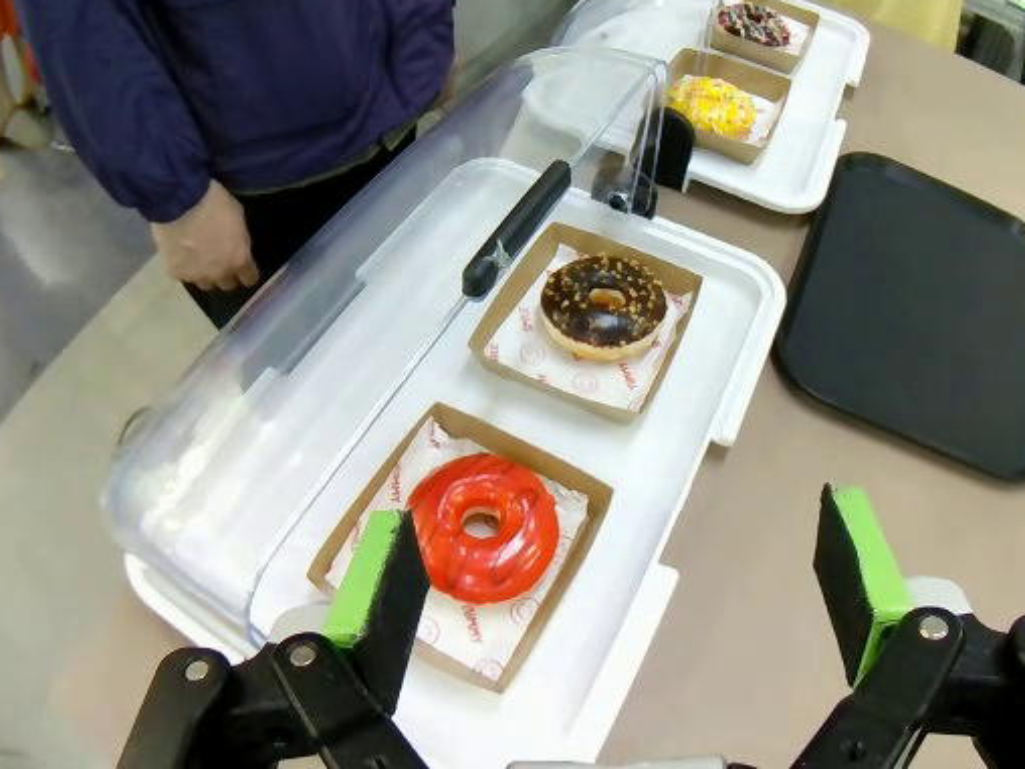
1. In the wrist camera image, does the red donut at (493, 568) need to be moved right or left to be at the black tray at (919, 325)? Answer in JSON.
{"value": "right"}
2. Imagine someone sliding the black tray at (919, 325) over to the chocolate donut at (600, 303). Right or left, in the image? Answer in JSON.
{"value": "left"}
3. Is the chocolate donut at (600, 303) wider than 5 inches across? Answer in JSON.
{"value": false}
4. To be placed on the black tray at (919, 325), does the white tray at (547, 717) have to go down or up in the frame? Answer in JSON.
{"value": "up"}
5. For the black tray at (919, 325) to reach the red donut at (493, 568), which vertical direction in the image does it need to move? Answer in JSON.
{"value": "down"}
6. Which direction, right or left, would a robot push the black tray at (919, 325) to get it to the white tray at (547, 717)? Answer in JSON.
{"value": "left"}
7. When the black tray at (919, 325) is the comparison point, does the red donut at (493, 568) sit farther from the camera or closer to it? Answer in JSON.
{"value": "closer"}
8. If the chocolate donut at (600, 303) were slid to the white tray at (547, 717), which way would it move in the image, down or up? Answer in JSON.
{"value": "down"}
